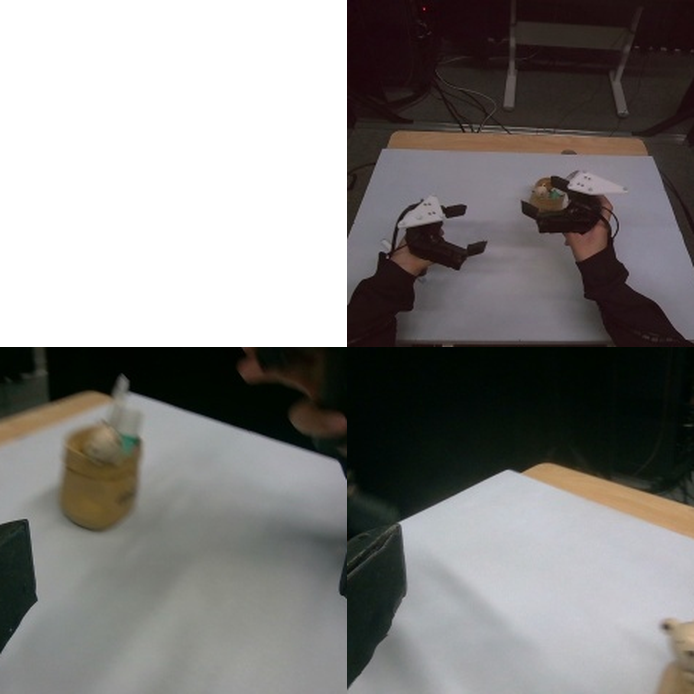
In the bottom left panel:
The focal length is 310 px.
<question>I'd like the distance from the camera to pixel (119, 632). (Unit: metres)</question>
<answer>0.230 m</answer>
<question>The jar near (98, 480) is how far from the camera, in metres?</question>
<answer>0.276 m</answer>
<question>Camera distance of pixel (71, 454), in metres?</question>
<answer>0.271 m</answer>
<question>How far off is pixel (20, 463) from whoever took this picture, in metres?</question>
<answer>0.380 m</answer>
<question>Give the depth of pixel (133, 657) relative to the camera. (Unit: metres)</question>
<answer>0.217 m</answer>
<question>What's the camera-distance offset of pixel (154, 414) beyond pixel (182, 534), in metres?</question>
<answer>0.238 m</answer>
